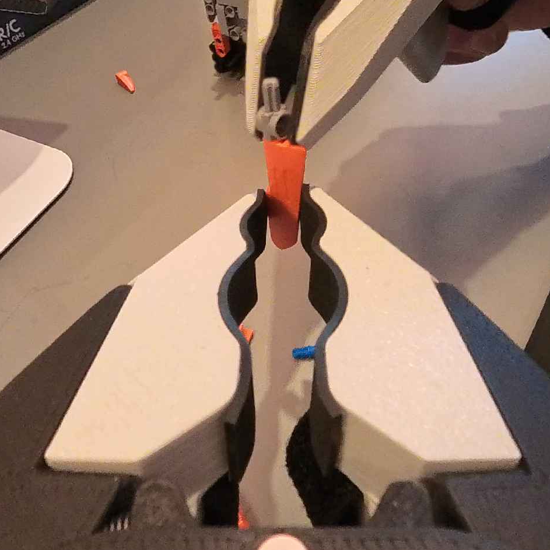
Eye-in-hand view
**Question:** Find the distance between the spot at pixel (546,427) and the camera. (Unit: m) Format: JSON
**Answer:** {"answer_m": 0.068}

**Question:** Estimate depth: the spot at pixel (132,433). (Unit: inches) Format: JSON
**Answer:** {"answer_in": 2.7}

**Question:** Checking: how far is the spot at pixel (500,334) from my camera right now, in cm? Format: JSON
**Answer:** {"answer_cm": 8.3}

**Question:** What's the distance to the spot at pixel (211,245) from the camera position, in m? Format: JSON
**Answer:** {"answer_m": 0.106}

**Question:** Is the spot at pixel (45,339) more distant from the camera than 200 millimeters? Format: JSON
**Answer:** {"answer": true}

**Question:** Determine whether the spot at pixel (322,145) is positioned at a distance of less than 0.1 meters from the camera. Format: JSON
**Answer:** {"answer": false}

